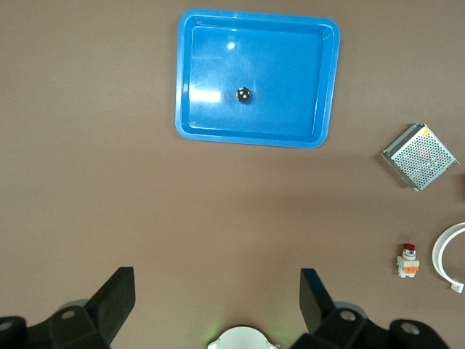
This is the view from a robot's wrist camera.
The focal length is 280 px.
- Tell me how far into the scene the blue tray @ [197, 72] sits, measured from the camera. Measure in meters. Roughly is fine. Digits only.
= 0.62
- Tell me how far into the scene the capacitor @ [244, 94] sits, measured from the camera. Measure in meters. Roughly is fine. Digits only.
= 0.58
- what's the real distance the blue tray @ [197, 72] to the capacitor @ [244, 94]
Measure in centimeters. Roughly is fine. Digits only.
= 12
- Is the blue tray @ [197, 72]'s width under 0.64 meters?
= yes
